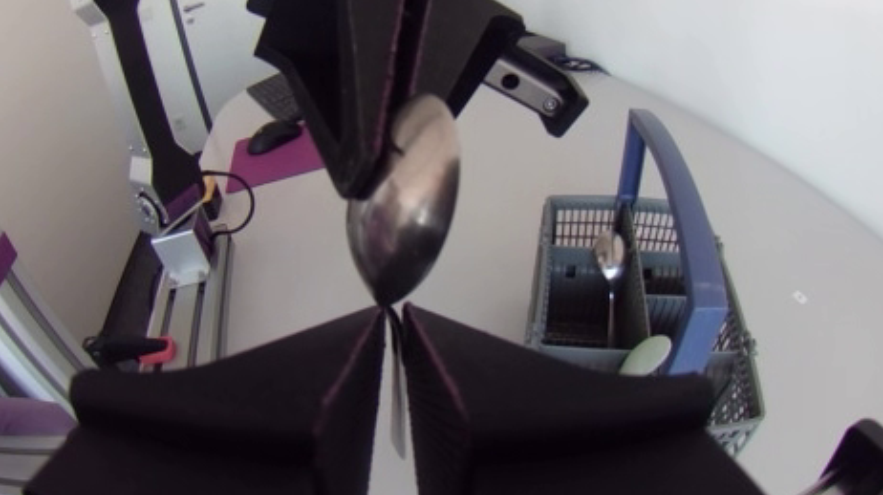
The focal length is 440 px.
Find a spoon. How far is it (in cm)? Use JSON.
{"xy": [402, 222], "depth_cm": 7.3}
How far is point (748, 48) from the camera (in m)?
0.551
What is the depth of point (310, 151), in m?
0.812
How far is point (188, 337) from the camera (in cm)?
39.0
